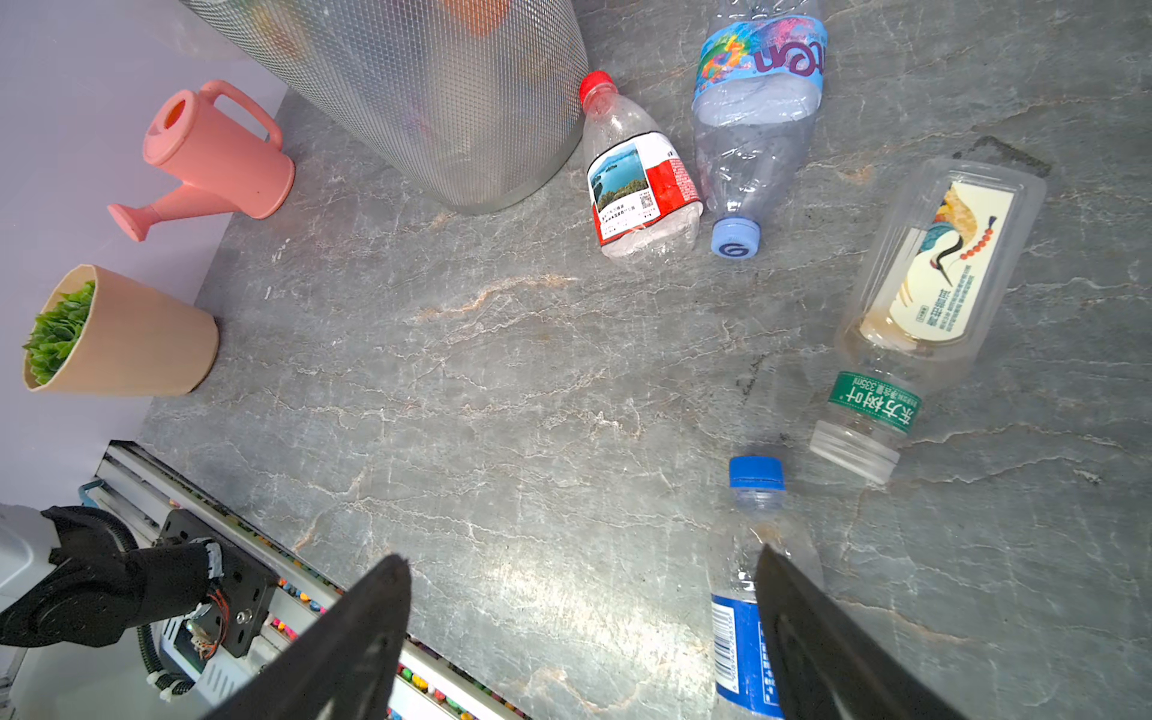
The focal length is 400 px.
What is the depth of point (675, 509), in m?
0.28
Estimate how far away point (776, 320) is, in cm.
28.4
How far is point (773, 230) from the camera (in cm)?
30.2
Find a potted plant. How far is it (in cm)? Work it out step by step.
Location: (117, 338)
Opposite edges: (118, 395), (125, 277)
Size in the image = √((125 − 118)² + (395 − 277)²) = 118 px
Physical size ≈ 12.6 cm
Distance = focal length × physical size / size in the image = 400 × 12.6 / 118 = 42.7 cm
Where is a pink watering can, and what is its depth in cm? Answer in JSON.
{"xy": [237, 173], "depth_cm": 50.1}
